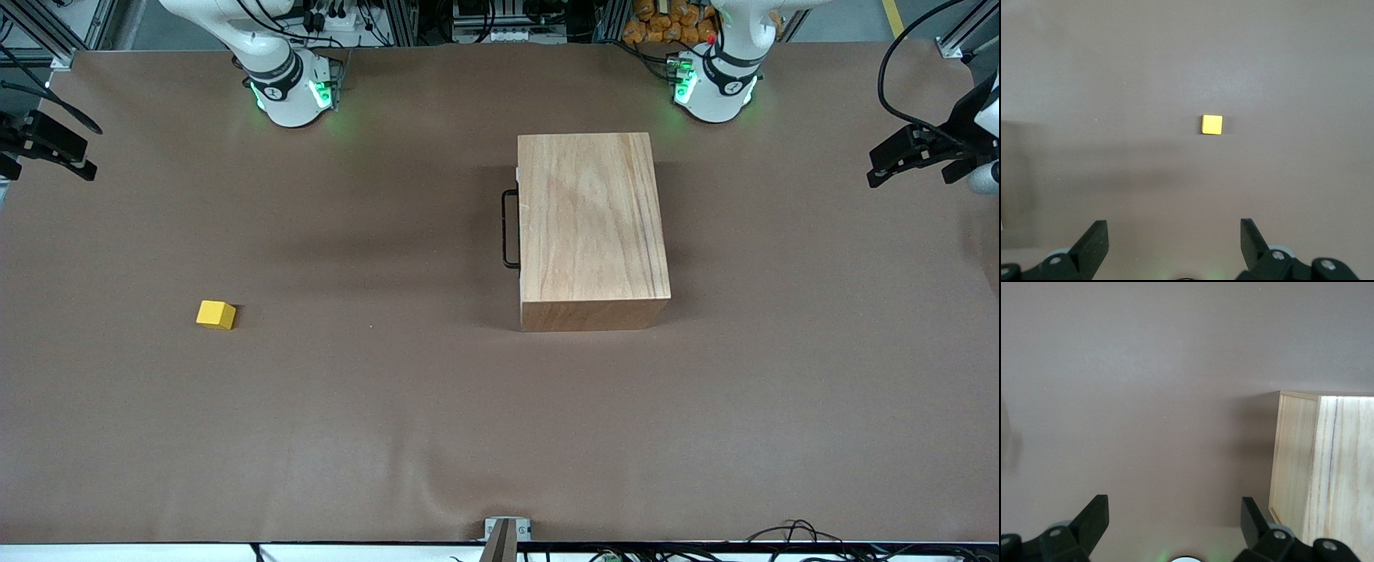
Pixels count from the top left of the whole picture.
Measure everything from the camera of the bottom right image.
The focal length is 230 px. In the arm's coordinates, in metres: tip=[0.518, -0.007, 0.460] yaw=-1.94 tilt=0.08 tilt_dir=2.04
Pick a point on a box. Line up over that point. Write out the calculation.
Box: pixel (1327, 474)
Where the gripper would land: (1194, 422)
Gap right in the picture: about 0.252 m
Gap up in the picture: about -0.075 m
Picture right, in the arm's axes = (cos(yaw), sin(yaw)) = (cos(-1.94), sin(-1.94)) = (-0.361, -0.933)
Picture up, in the arm's axes = (-sin(yaw), cos(yaw)) = (0.933, -0.361)
Move = gap right * picture right + gap up * picture up = 0.252 * (-0.361, -0.933) + (-0.075) * (0.933, -0.361) = (-0.161, -0.208) m
Target = tip + move = (0.518, -0.007) + (-0.161, -0.208) = (0.357, -0.215) m
Length of the move = sqrt((-0.161)^2 + (-0.208)^2) = 0.263 m
Already lined up (within 0.02 m)? 0.263 >= 0.02, so no
